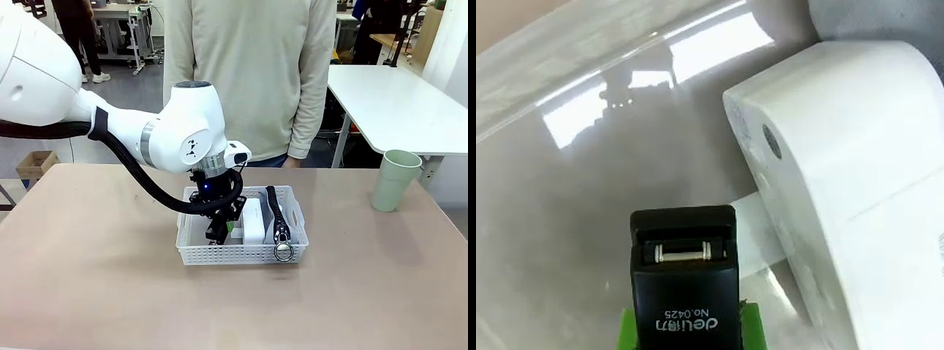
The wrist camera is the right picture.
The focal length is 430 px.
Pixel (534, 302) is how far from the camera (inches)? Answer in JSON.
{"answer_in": 6.5}
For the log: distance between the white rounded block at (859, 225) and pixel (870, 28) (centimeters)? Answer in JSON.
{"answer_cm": 6.1}
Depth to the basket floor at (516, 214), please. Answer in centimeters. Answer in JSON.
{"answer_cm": 15.6}
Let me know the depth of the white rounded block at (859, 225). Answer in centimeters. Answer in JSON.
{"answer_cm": 10.5}
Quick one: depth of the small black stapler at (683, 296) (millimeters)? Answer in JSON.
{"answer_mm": 111}
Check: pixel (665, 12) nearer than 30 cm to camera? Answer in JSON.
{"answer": true}
